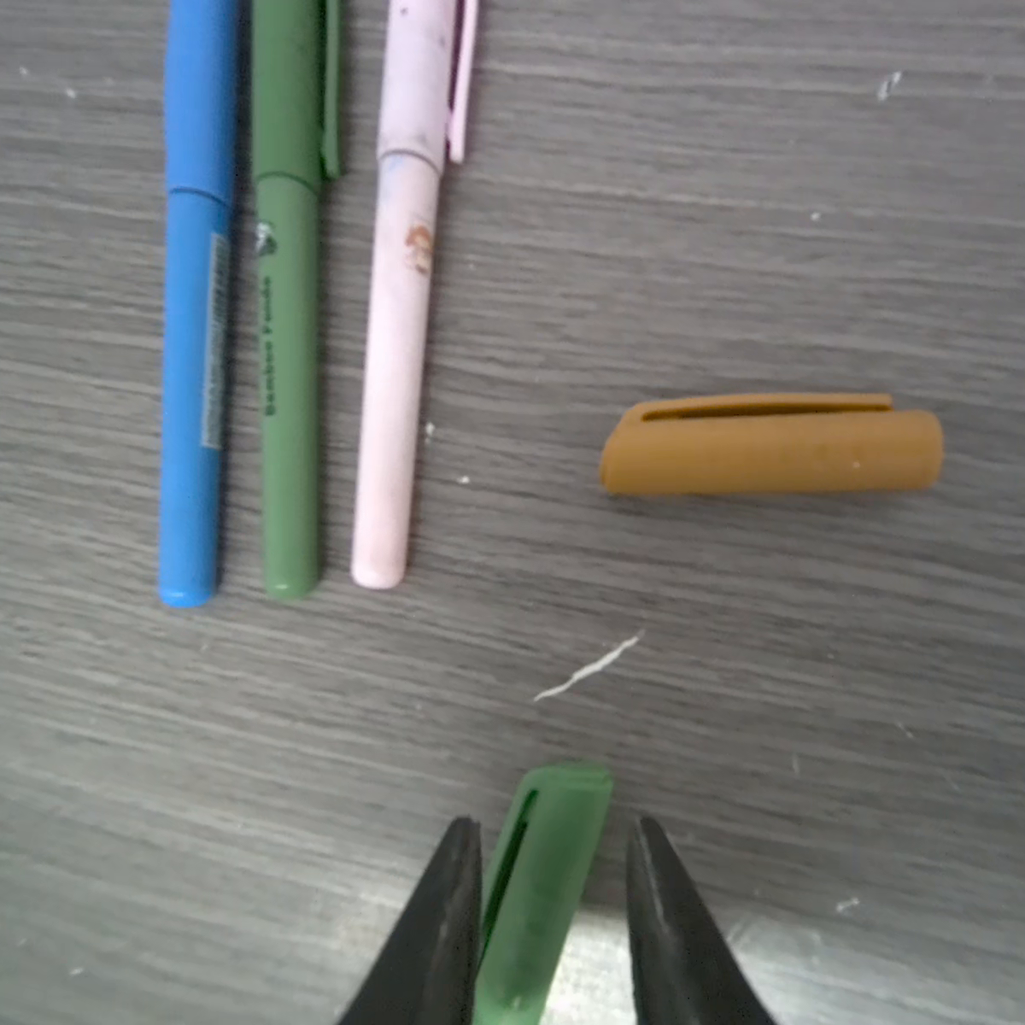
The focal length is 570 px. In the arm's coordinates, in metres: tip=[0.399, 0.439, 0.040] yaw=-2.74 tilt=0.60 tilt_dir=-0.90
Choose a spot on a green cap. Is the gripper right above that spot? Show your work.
Green cap: pixel (562, 799)
Going straight down, the gripper lands at: (559, 823)
Gap right in the image: about 0.001 m
Gap up in the image: about 0.004 m
Image right, in the arm's axes = (cos(yaw), sin(yaw)) = (cos(-2.74), sin(-2.74)) = (-0.920, -0.391)
Image up, in the arm's axes = (-sin(yaw), cos(yaw)) = (0.391, -0.920)
Move = gap right * image right + gap up * image up = 0.001 * (-0.920, -0.391) + 0.004 * (0.391, -0.920) = (0.001, -0.004) m
Target = tip + move = (0.399, 0.439) + (0.001, -0.004) = (0.400, 0.435) m
Distance to move = sqrt(0.001^2 + (-0.004)^2) = 0.004 m
Lined up (within 0.02 m)? 0.004 < 0.02, so yes
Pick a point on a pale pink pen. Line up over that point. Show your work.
Pale pink pen: pixel (425, 97)
Going straight down, the gripper lands at: (559, 823)
Gap right in the image: about -0.026 m
Gap up in the image: about 0.131 m
Image right, in the arm's axes = (cos(yaw), sin(yaw)) = (cos(-2.74), sin(-2.74)) = (-0.920, -0.391)
Image up, in the arm's axes = (-sin(yaw), cos(yaw)) = (0.391, -0.920)
Move = gap right * image right + gap up * image up = -0.026 * (-0.920, -0.391) + 0.131 * (0.391, -0.920) = (0.075, -0.110) m
Target = tip + move = (0.399, 0.439) + (0.075, -0.110) = (0.474, 0.329) m
Distance to move = sqrt(0.075^2 + (-0.110)^2) = 0.133 m
Lined up already (within 0.02 m)? 0.133 >= 0.02, so no
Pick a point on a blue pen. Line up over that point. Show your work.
Blue pen: pixel (180, 357)
Going straight down, the gripper lands at: (559, 823)
Gap right in the image: about -0.077 m
Gap up in the image: about 0.084 m
Image right, in the arm's axes = (cos(yaw), sin(yaw)) = (cos(-2.74), sin(-2.74)) = (-0.920, -0.391)
Image up, in the arm's axes = (-sin(yaw), cos(yaw)) = (0.391, -0.920)
Move = gap right * image right + gap up * image up = -0.077 * (-0.920, -0.391) + 0.084 * (0.391, -0.920) = (0.104, -0.047) m
Target = tip + move = (0.399, 0.439) + (0.104, -0.047) = (0.503, 0.392) m
Distance to move = sqrt(0.104^2 + (-0.047)^2) = 0.114 m
Lined up already (within 0.02 m)? 0.114 >= 0.02, so no
